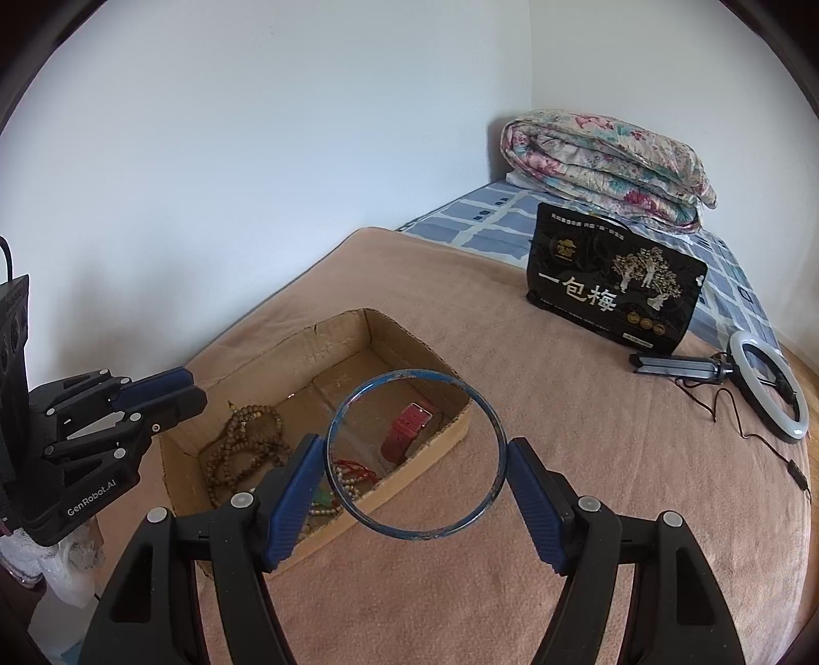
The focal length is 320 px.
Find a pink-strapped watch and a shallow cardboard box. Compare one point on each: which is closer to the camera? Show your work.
Pink-strapped watch: pixel (407, 430), depth ~ 22.8 cm
Shallow cardboard box: pixel (338, 328), depth ~ 33.2 cm
Compare the depths: 22.8 < 33.2
Closer to the camera: pink-strapped watch
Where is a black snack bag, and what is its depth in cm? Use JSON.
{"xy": [615, 292], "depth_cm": 33.2}
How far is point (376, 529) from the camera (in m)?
0.10
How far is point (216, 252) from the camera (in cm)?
37.1
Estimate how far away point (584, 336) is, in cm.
37.9
